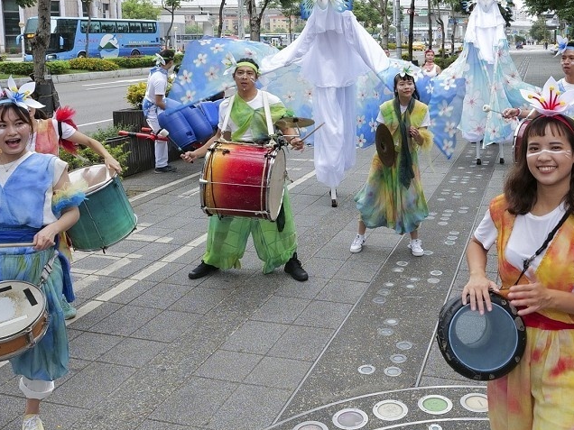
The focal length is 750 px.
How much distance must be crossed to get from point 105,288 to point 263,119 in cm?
183

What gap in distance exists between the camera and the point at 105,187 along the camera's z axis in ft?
15.0

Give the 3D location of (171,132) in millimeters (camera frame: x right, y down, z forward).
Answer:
(-1385, -987, 8873)

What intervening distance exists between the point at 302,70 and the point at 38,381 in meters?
5.60

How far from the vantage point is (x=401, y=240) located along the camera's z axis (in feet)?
23.7

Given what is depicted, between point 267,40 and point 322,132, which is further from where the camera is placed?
point 267,40

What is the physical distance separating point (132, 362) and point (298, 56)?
4.61 metres

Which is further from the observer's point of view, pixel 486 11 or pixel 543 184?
pixel 486 11

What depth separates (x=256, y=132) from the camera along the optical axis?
5845 millimetres

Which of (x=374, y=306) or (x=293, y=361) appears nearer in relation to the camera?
(x=293, y=361)

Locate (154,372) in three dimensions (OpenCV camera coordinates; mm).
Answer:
(-776, 927, 4319)

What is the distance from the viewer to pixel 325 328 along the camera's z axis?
198 inches

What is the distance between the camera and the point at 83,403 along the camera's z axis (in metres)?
3.93

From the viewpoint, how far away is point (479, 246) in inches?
107

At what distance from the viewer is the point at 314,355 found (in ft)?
15.1

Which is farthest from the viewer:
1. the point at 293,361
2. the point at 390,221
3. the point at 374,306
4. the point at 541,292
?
the point at 390,221

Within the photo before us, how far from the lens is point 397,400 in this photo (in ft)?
13.1

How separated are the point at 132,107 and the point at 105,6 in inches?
1960

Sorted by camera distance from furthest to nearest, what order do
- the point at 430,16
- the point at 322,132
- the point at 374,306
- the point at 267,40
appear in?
the point at 267,40 > the point at 430,16 > the point at 322,132 > the point at 374,306

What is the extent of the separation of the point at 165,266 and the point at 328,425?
302 cm

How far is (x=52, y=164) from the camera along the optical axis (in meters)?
3.43

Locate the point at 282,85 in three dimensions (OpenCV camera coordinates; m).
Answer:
(-0.07, -1.48, 8.55)

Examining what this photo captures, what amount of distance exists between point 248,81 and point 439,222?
9.94 ft
